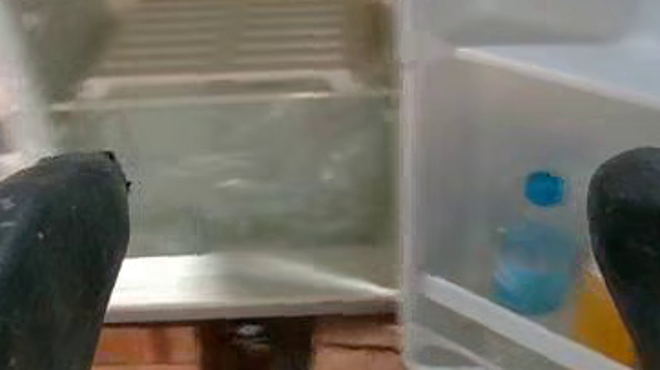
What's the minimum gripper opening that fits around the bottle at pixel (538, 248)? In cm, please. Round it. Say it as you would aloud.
six centimetres
